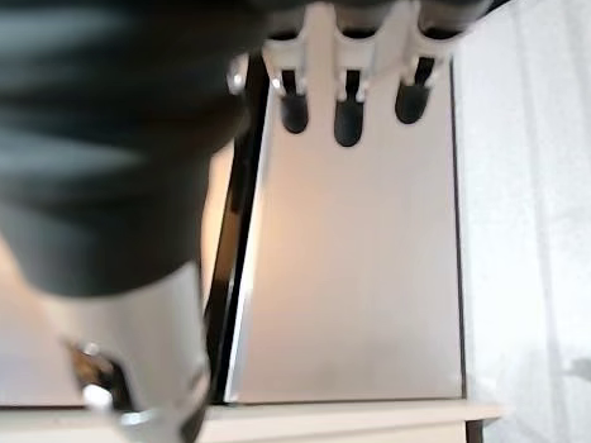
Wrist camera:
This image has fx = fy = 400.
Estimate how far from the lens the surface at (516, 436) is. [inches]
26.1 in

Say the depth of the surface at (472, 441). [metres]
0.683 m

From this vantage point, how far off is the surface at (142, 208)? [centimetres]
6.1 cm

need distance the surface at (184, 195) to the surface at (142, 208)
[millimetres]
7 mm

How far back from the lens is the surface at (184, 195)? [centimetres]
6.5 cm

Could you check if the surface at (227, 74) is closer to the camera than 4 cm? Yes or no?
no

